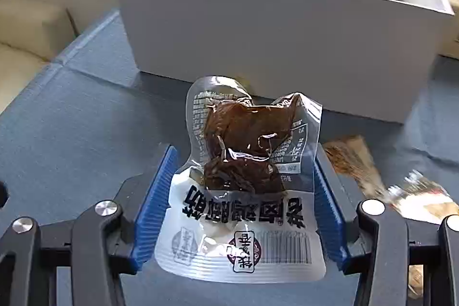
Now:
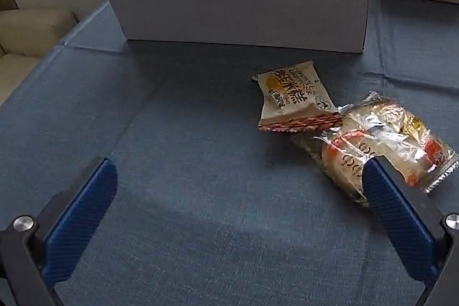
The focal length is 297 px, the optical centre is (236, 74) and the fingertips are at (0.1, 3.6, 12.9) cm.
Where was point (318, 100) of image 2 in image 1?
[374, 190]
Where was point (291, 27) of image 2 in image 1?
[339, 92]
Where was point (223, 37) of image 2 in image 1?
[258, 91]
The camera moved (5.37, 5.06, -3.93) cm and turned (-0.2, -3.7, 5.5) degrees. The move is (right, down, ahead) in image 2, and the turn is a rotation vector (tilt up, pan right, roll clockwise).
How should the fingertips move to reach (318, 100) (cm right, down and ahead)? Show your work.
Same point in image 1: (374, 190)
Lens distortion: too large to triangulate
Estimated depth ≈ 21.2 cm
Right of the camera ≈ 6.0 cm
Down from the camera ≈ 1.9 cm
From the fingertips = (right, down, depth) − fingertips = (6.0, 1.9, 21.2) − (0.1, 3.6, 12.9) = (5.9, -1.7, 8.3) cm
Would closing now pinch that exact spot? no
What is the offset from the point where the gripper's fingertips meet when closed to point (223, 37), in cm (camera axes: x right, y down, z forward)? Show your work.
Same point in image 1: (258, 91)
Lens distortion: small
With the camera's turn undone = (258, 91) rotated by (0.2, 3.7, -5.5) degrees = (279, 87)
Shift in x = 279 − 223 = 56 px
Pixels from centre = 279 − 236 = 43 px
Depth = (focal length × move right − pixels from centre × move ahead) / shift = (297 × 5.37 − 43 × (-3.93)) / 56 = (1594.89 − (-168.99)) / 56 = 1763.88 / 56 = 31.5 cm
Right of the camera = (x − centre x) × depth / focal length = (223 − 236) × 31.5 / 297 = -1.4 cm
Down from the camera = (y − centre y) × depth / focal length = (37 − 74) × 31.5 / 297 = -3.9 cm
From the fingertips = (right, down, depth) − fingertips = (-1.4, -3.9, 31.5) − (0.1, 3.6, 12.9) = (-1.5, -7.5, 18.6) cm
Would closing now pinch that exact spot? no
